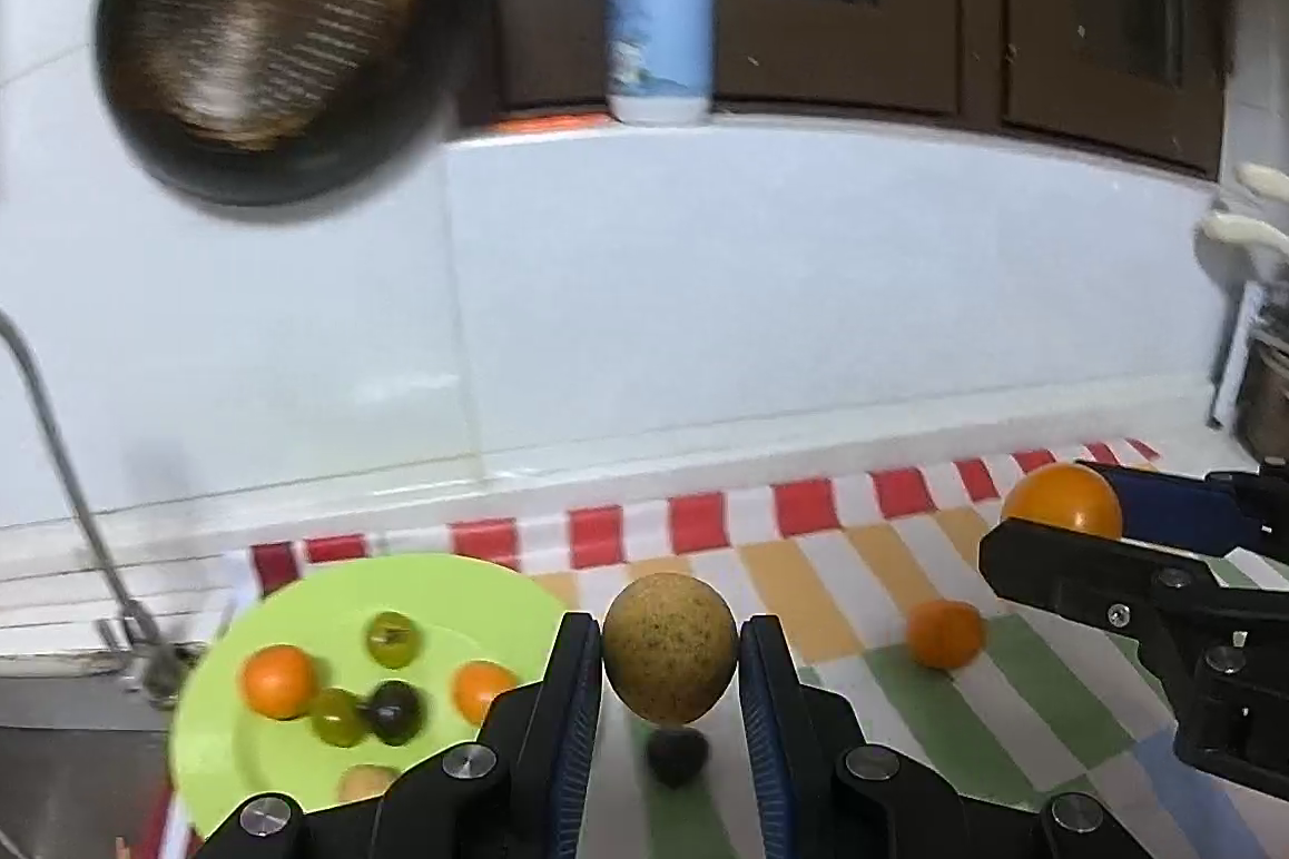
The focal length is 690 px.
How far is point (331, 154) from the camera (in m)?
0.285
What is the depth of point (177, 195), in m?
0.285
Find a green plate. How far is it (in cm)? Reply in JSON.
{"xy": [469, 606], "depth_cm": 36.0}
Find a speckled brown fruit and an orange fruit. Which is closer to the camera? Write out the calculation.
Speckled brown fruit: at (667, 631), depth ≈ 12.0 cm
Orange fruit: at (1069, 495), depth ≈ 14.4 cm
Compare the depths: 12.0 < 14.4
Closer to the camera: speckled brown fruit
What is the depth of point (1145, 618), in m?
0.102
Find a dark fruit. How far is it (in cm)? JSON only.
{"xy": [395, 707], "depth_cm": 27.8}
